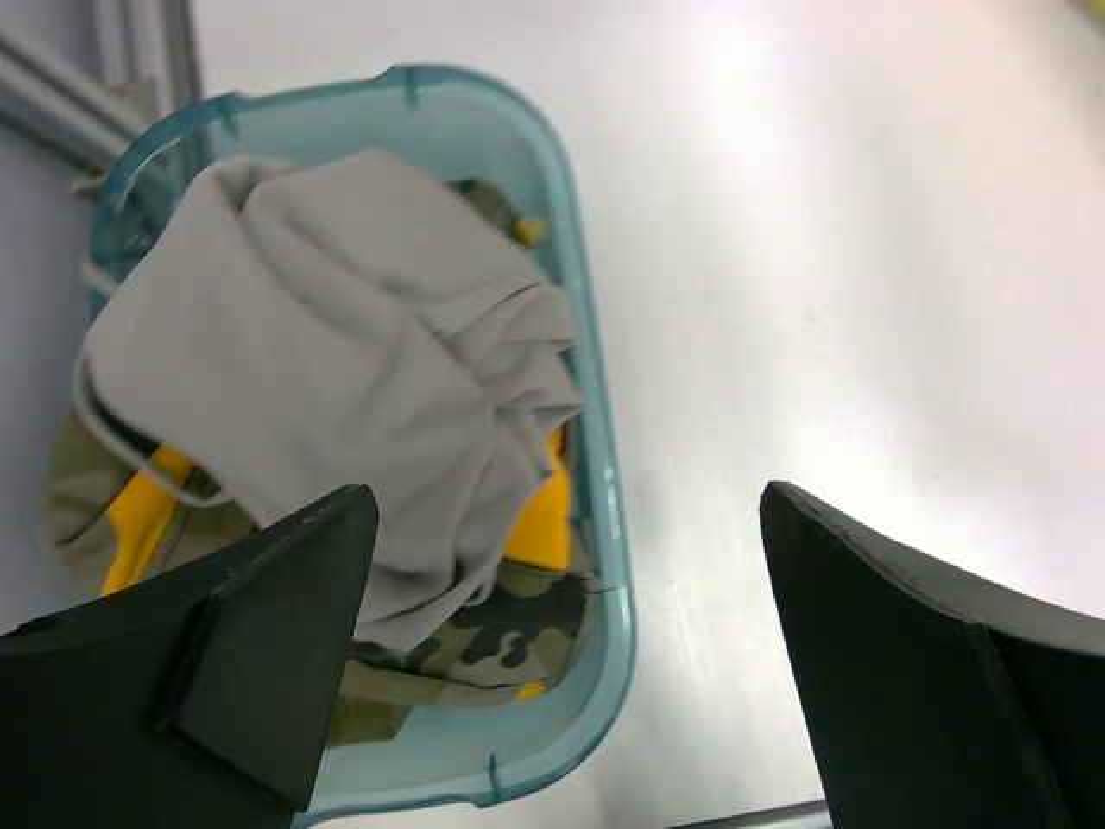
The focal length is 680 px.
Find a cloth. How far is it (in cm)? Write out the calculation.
Pixel: (323, 329)
Opposite edges: (177, 213), (519, 514)
Size in the image = √((519 − 177)² + (514 − 213)²) = 456 px
Physical size ≈ 18.2 cm
Depth = focal length × physical size / size in the image = 680 × 18.2 / 456 = 27.1 cm
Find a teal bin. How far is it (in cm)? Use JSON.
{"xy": [454, 121], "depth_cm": 36.0}
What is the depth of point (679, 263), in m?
0.415
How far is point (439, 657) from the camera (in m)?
0.314
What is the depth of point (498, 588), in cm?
29.3
